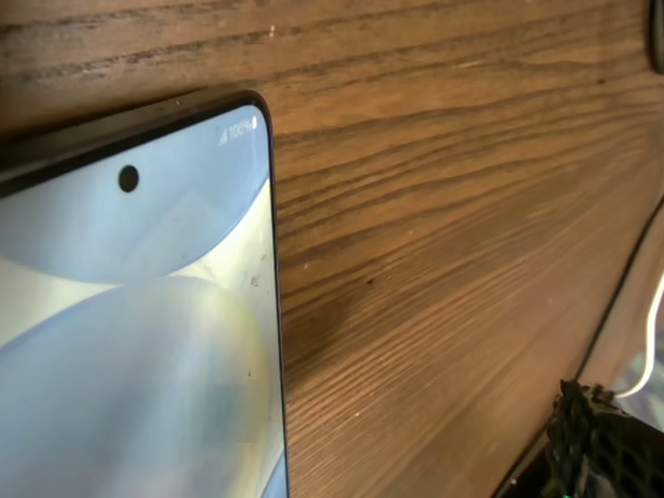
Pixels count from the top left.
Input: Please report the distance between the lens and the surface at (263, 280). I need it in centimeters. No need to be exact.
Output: 10
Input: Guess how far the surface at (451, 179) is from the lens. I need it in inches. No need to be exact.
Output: 6
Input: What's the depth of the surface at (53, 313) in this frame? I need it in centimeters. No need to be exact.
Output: 7
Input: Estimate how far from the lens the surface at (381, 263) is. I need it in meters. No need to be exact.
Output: 0.14
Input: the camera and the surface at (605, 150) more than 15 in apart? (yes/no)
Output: No
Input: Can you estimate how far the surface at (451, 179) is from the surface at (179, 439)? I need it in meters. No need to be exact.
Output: 0.11
